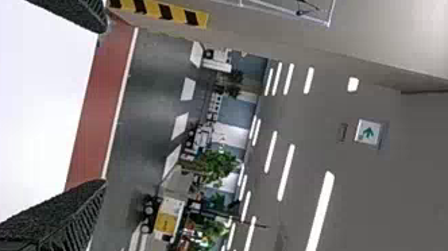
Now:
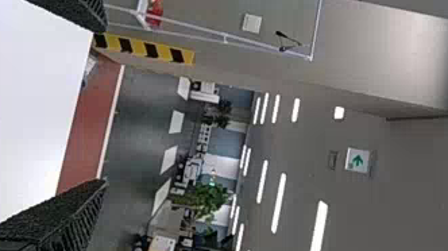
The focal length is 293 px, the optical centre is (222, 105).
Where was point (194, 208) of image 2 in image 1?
[203, 174]
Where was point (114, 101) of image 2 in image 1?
[127, 65]
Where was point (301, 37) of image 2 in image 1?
[319, 1]
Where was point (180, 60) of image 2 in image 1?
[194, 22]
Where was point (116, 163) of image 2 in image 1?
[128, 128]
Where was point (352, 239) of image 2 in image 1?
[356, 208]
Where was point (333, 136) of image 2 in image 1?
[345, 109]
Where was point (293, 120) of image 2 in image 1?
[305, 92]
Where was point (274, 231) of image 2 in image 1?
[280, 199]
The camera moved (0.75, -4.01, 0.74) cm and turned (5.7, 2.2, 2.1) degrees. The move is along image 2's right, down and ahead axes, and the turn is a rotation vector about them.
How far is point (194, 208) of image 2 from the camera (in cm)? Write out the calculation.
In image 1: (203, 174)
Lens distortion: small
Corrected for the turn = (203, 174) rotated by (-5.7, -2.2, -2.1) degrees = (194, 207)
Disparity in y = 207 − 208 = -1 px, too small to triangulate
Estimated depth ≈ 870.1 cm
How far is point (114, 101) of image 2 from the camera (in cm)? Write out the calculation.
In image 1: (127, 65)
Lens distortion: small
Corrected for the turn = (127, 65) rotated by (-5.7, -2.2, -2.1) degrees = (114, 98)
Disparity in y = 98 − 101 = -3 px, too small to triangulate
Estimated depth ≈ 305.5 cm
